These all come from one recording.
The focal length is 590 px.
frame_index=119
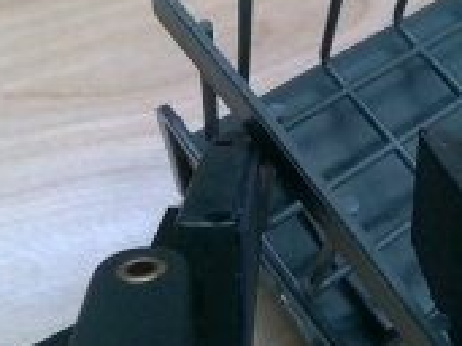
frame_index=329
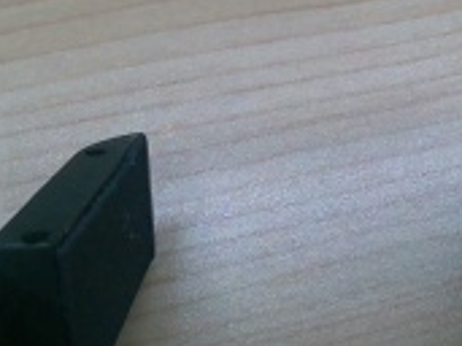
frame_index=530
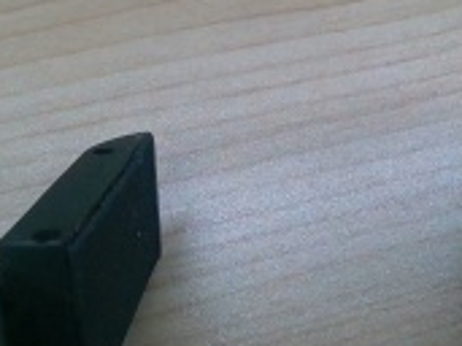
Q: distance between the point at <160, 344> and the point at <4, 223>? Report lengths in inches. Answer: About 1.5 inches apart.
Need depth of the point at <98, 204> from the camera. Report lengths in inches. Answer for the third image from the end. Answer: Approximately 7.6 inches.
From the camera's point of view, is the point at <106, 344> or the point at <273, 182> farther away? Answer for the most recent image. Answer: The point at <273, 182> sits farther back.
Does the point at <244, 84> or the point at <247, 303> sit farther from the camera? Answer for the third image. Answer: My answer is the point at <244, 84>.
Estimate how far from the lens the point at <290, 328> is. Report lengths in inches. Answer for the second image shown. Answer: Looks like 4.1 inches.
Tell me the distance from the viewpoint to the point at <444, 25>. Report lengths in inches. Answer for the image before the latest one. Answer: The point at <444, 25> sits about 5.2 inches away.
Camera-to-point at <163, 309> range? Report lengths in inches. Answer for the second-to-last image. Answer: About 4.2 inches from the camera.
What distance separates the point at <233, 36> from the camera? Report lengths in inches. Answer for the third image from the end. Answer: Depth: 8.8 inches.
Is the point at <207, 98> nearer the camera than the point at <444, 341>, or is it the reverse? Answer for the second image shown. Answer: the point at <444, 341>
